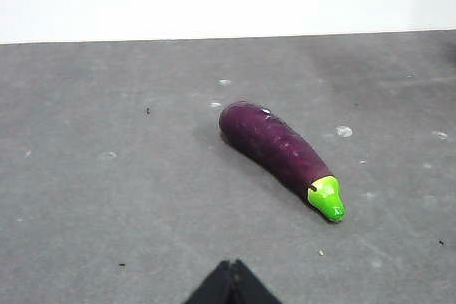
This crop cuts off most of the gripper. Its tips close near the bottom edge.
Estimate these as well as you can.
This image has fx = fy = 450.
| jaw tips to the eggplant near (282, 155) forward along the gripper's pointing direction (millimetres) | 245 |
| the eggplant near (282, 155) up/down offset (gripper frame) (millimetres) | 36 down |
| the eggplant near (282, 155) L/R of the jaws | right |
